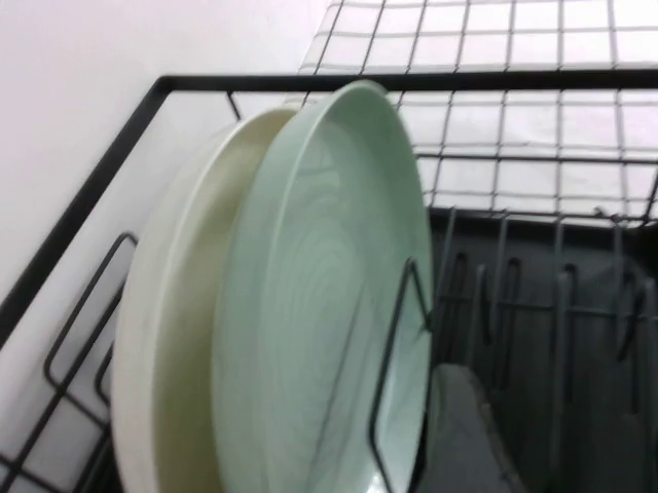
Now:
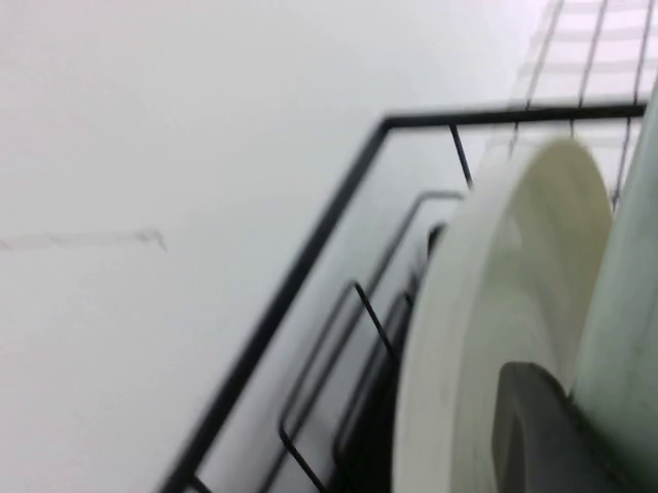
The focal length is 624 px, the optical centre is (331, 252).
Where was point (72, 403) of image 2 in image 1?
out of view
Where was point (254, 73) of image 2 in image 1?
[8, 26]
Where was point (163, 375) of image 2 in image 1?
out of view
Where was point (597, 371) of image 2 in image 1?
moved
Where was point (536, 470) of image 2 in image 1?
on the gripper
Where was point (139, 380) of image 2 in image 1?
out of view
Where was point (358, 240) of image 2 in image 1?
[142, 195]
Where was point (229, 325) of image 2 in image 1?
out of view
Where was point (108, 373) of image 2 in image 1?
out of view
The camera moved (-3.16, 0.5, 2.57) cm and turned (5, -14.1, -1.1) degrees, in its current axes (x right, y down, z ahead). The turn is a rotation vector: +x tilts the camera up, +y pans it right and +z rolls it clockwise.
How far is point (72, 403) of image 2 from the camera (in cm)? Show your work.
In image 1: out of view, so can't triangulate
Depth by eye ≈ 20.2 cm
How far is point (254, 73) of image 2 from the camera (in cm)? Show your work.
In image 1: (8, 26)
Lens distortion: small
Corrected for the turn = (8, 26) rotated by (-5, 14.1, 1.1) degrees = (193, 98)
Parallax in x = 193 - 254 = -61 px
Pixels from centre = 193 - 331 = -138 px
Depth = (focal length · move right - pixels from centre · move ahead) / parallax = (624 · (-3.16) - (-138) · 2.57) / (-61) = (-1971.84 - (-354.66)) / (-61) = -1617.18 / (-61) = 26.5 cm
